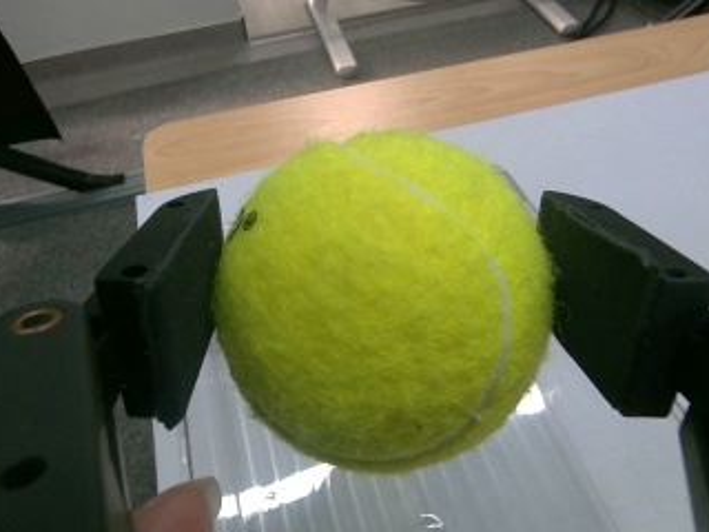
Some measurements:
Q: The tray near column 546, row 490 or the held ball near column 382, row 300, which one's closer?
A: the held ball
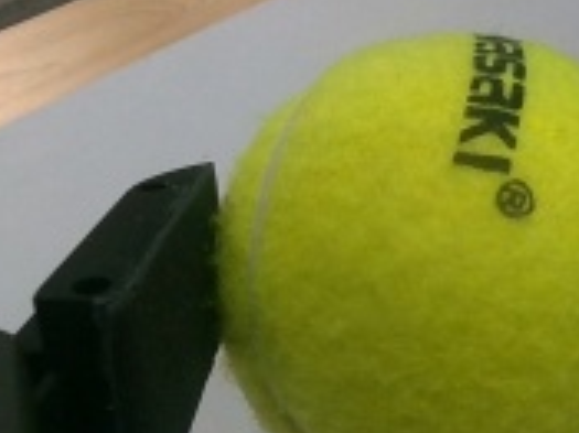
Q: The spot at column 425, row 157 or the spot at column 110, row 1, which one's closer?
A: the spot at column 425, row 157
